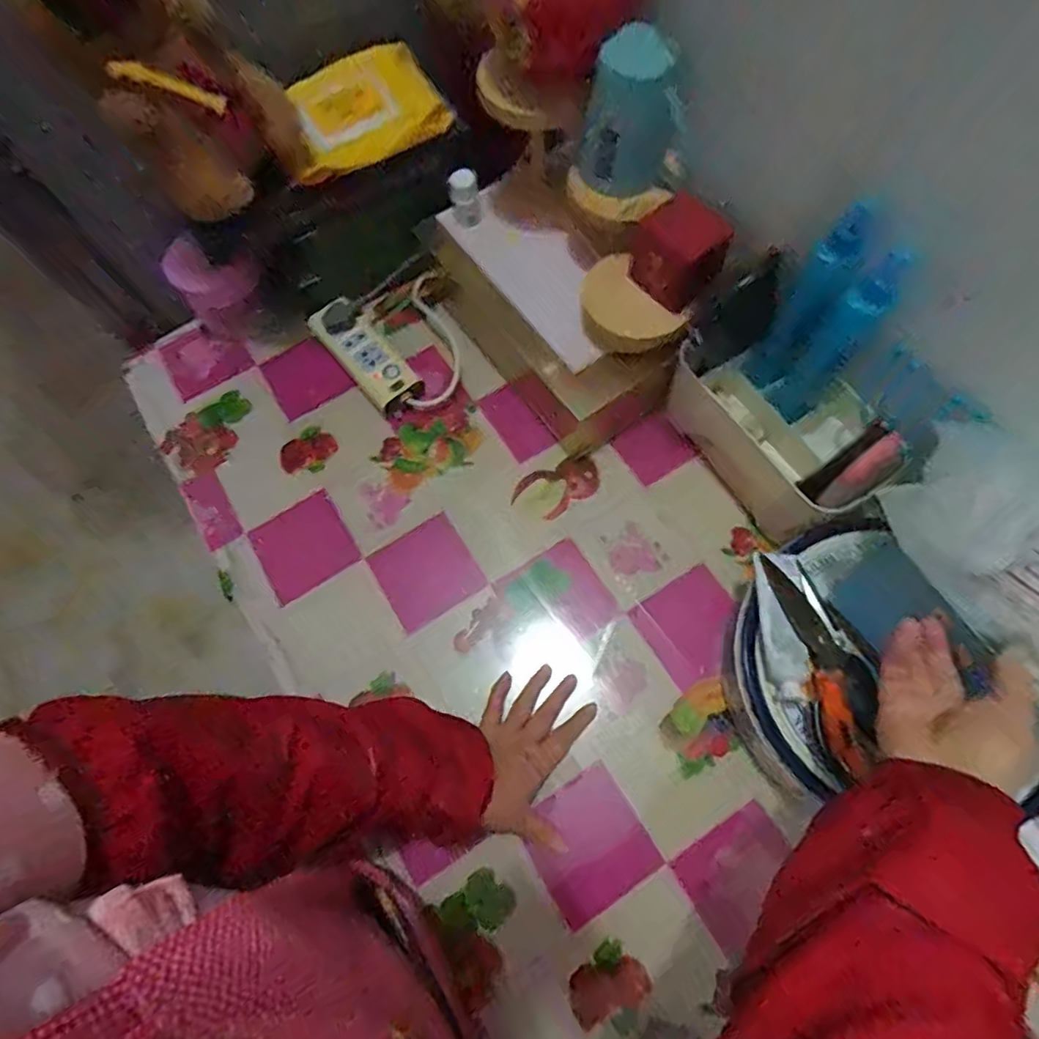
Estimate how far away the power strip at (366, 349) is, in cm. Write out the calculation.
Endpoints: (325, 306), (405, 400)
Actual size: about 14.6 cm
Size in the image = sqrt((405 - 325)^2 + (400 - 306)^2) = 123 px
Focal length: about 580 px
Depth = focal length * actual size / size in the image = 580 * 14.6 / 123 = 68.8 cm
